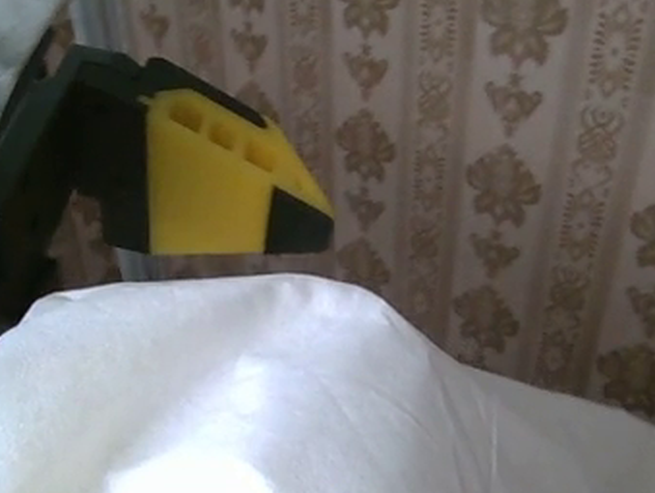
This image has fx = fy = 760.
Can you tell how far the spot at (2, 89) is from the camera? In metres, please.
0.131 m.
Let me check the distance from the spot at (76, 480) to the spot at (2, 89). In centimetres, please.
7.2 cm.
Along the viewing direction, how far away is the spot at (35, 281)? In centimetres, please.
20.7 cm.
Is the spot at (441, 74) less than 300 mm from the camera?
No.
